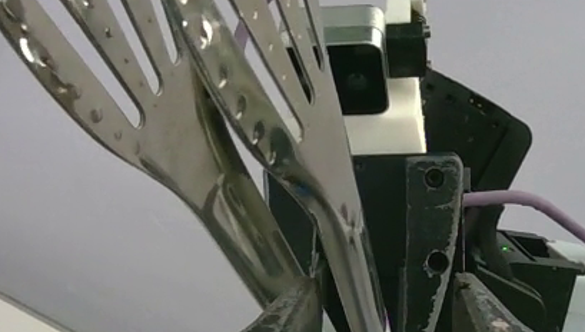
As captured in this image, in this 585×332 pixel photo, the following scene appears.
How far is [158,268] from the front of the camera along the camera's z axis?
0.805 meters

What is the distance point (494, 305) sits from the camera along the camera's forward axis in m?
0.112

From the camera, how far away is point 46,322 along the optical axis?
30.93 inches

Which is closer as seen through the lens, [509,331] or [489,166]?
[509,331]

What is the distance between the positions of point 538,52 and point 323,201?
597 mm

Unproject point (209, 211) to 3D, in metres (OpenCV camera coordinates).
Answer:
(-0.016, 0.009, 0.128)

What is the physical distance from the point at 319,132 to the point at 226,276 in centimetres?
67.6

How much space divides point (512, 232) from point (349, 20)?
0.201 meters

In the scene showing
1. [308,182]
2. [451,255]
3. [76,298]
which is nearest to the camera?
[308,182]

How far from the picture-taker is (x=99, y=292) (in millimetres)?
827

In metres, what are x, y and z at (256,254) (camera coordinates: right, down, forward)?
(-0.007, 0.020, 0.140)

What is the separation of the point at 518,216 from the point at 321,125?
60.3cm

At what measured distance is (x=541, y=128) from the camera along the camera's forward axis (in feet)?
2.146

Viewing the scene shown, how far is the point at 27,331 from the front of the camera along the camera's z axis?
715 mm

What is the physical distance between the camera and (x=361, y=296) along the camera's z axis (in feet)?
0.517

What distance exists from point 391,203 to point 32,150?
69.3 cm

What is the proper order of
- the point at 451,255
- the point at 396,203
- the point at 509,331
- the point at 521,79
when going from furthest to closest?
the point at 521,79 > the point at 396,203 > the point at 451,255 > the point at 509,331

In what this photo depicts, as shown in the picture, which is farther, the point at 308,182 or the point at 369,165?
the point at 369,165

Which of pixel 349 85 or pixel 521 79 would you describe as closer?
pixel 349 85

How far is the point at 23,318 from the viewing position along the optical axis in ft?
2.414

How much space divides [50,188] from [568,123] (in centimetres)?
63.6

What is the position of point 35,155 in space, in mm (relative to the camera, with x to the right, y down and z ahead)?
(-316, -11, 837)

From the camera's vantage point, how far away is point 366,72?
0.804 feet
